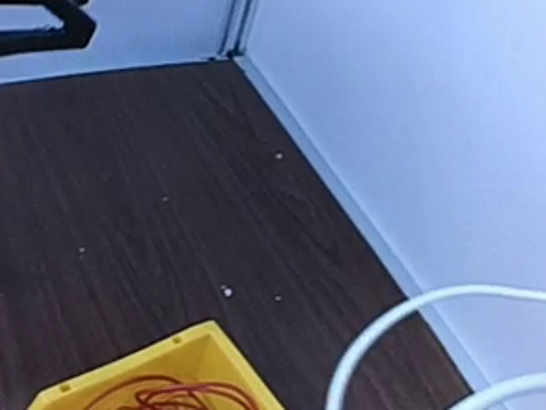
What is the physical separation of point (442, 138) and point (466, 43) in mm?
98

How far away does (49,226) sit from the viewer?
1.916 ft

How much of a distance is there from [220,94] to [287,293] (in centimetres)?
31.5

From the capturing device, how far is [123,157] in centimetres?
67.5

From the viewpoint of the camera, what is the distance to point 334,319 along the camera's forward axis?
23.34 inches

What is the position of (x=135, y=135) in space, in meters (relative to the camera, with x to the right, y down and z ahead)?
(-0.157, -0.079, 0.706)

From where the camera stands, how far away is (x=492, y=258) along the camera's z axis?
22.40 inches

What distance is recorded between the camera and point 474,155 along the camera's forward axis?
57.0cm

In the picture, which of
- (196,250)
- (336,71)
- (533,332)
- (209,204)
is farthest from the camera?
(336,71)

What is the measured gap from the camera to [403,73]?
0.63 m

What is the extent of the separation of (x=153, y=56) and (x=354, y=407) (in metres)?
0.57

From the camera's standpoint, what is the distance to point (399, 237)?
0.68 metres

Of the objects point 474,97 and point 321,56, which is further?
point 321,56

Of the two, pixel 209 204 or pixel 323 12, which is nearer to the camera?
pixel 209 204

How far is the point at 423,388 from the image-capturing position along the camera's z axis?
56.0cm

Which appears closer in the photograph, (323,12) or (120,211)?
(120,211)

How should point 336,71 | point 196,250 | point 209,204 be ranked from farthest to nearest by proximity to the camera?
point 336,71 > point 209,204 > point 196,250

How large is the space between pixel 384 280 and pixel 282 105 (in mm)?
291

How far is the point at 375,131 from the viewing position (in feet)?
2.26

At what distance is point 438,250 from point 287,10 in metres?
0.37

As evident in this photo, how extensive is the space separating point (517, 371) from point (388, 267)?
0.18m

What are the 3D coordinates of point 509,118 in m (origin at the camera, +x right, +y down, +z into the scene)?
(0.207, -0.077, 0.526)

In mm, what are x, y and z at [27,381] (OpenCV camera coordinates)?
(-198, 139, 468)
